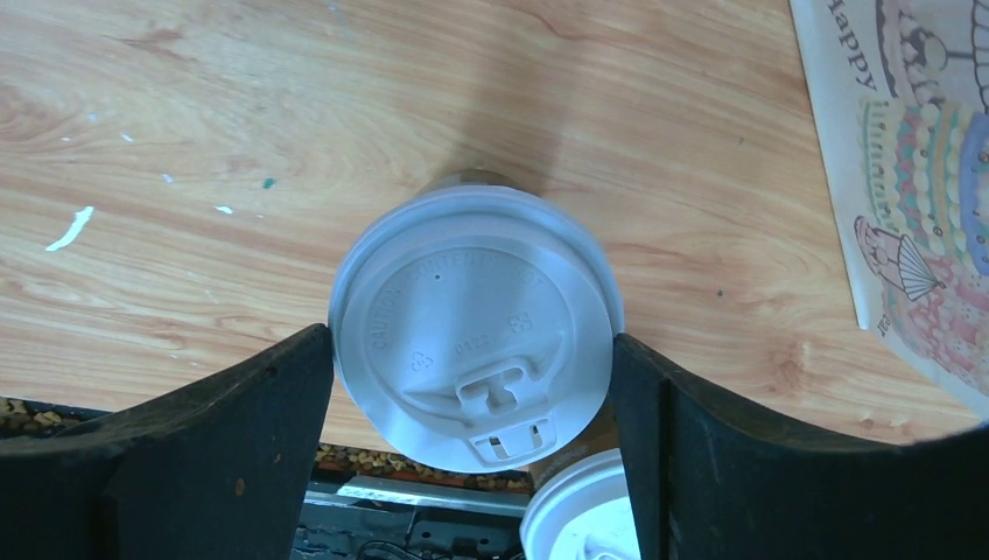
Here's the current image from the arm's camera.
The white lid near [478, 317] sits 1.5 cm from the gripper's fingertips.
